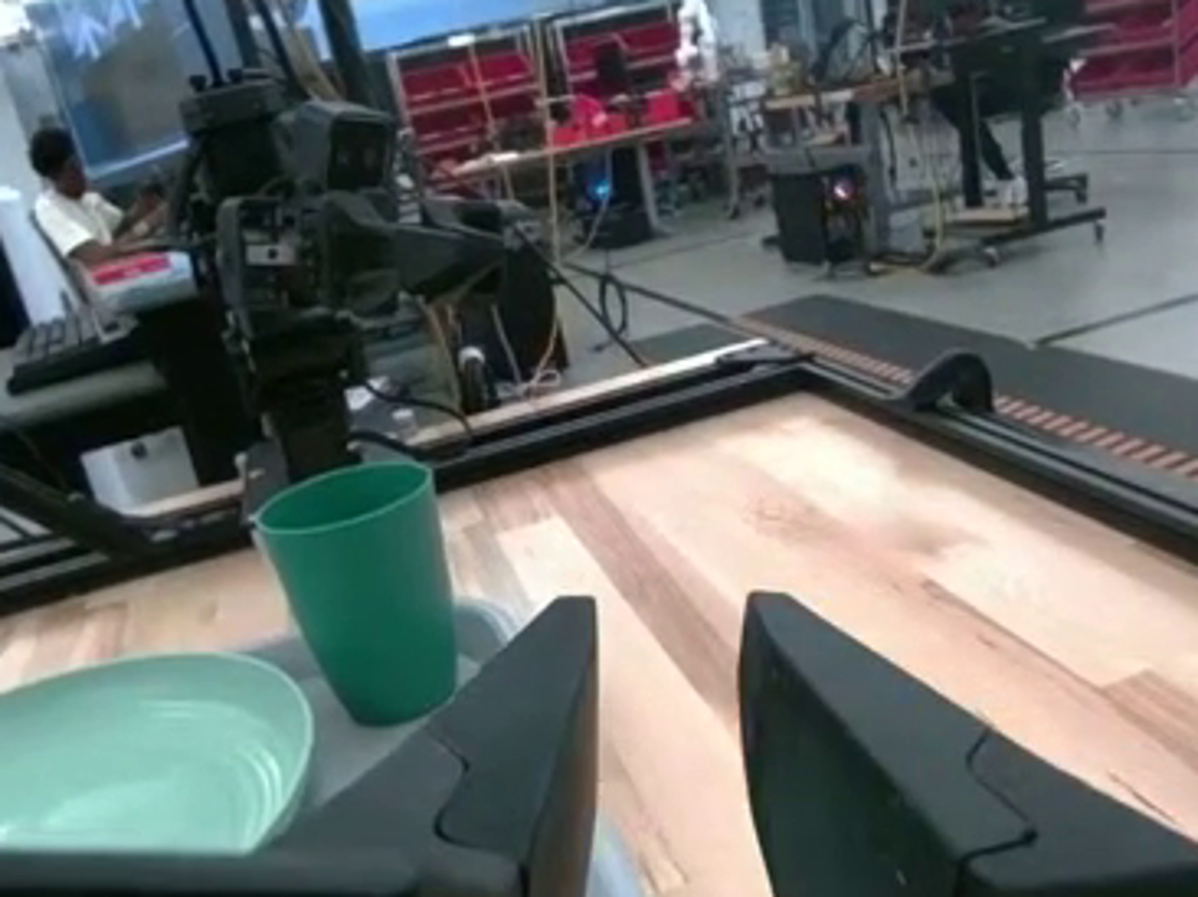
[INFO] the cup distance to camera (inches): 18
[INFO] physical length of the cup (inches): 5
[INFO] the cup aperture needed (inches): 3
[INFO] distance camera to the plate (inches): 20
